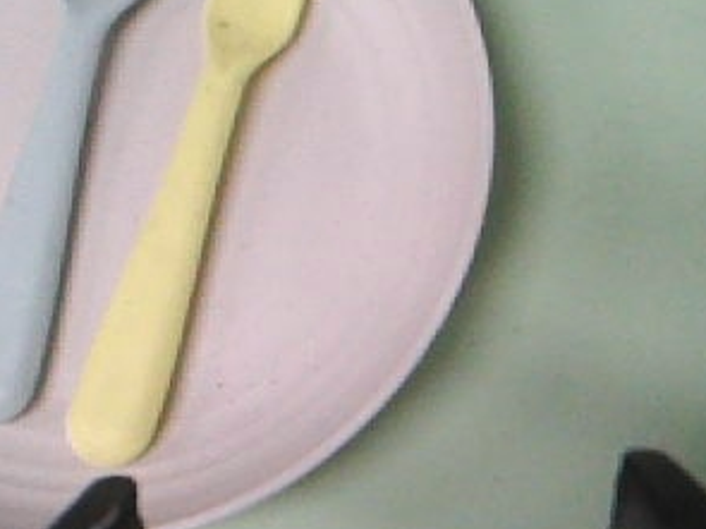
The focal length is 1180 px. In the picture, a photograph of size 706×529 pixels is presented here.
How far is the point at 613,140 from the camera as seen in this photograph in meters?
0.304

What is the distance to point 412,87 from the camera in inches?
12.00

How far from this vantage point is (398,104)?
0.307 meters

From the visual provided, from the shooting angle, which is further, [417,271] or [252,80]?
[252,80]

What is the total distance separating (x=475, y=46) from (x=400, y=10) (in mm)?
32

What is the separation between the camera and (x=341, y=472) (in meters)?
0.290

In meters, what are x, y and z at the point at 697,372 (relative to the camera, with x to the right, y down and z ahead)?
(0.084, 0.026, 0.287)

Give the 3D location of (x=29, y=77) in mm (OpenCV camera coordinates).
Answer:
(-86, -50, 316)

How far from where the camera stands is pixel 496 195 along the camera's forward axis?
0.996 ft

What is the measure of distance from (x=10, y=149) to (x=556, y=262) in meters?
0.145

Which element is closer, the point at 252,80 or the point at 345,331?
the point at 345,331

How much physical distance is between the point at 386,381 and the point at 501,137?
7.8cm

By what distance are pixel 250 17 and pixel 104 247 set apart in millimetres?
72

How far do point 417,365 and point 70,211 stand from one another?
9.7 cm

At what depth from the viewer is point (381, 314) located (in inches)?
11.30

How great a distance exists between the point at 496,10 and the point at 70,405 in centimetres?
15.1

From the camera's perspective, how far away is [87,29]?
1.026 feet

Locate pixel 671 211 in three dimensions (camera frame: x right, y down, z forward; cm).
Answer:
(8.1, -1.3, 29.8)

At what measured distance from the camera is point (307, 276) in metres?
0.300

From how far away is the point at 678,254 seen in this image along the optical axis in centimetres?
29.5
